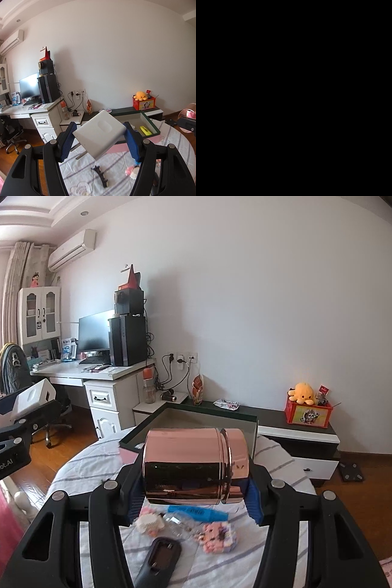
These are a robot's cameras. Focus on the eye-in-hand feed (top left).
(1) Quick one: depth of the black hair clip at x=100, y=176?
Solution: 20.5cm.
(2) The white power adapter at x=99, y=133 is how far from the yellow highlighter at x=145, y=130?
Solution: 37.5cm.
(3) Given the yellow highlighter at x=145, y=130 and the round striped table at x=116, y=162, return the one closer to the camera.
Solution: The round striped table.
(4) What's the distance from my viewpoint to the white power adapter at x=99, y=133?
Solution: 9.8cm.
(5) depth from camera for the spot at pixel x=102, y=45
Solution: 124.8cm.
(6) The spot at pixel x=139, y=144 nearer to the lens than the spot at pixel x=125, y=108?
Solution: Yes.
